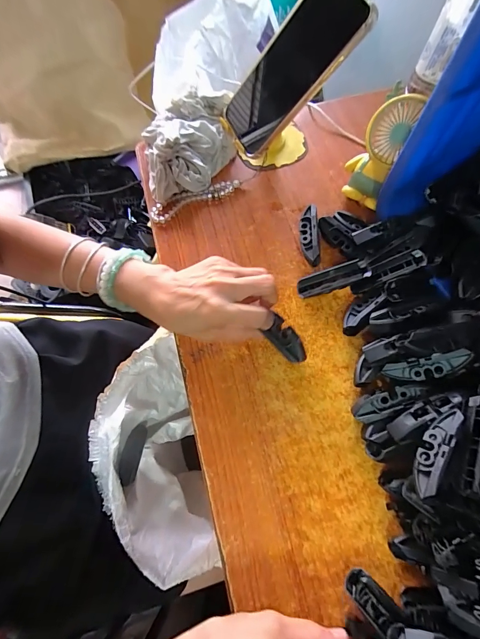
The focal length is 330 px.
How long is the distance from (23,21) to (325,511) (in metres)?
1.094

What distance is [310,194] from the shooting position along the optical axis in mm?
408

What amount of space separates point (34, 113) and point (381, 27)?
2.964 feet

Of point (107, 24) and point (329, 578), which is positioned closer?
point (329, 578)

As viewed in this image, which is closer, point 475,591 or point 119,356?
point 475,591

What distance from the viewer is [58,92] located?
77.1cm

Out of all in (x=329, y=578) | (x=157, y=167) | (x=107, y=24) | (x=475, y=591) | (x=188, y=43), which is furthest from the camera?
(x=107, y=24)

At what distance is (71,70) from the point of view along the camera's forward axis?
0.749 metres

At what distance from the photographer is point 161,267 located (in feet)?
1.069

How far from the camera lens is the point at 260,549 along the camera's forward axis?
27.8 cm

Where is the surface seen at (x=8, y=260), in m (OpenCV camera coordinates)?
(-0.242, -0.062, 0.334)

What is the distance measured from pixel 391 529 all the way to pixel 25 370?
0.389 metres

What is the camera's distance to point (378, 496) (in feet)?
0.963

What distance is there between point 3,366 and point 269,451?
293 millimetres

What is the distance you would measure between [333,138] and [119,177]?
25.96 inches

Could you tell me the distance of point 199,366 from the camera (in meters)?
0.330

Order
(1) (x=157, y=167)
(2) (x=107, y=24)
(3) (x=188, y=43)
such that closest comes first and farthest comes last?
(1) (x=157, y=167) < (3) (x=188, y=43) < (2) (x=107, y=24)

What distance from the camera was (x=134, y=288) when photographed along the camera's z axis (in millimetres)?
310

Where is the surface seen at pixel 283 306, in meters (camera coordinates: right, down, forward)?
(0.044, -0.014, 0.354)

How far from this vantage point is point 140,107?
2.556 ft

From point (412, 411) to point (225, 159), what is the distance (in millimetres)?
347

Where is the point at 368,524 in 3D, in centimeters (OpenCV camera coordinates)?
(10.5, 16.8, 28.5)

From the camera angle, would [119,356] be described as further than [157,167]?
Yes
